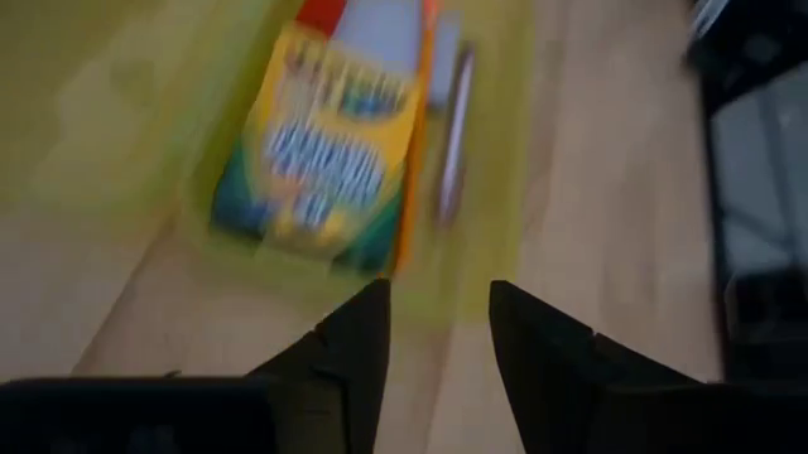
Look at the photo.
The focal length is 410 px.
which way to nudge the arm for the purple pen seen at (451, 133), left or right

right

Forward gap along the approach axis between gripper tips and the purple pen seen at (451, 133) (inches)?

6.2

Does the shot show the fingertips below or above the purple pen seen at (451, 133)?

below

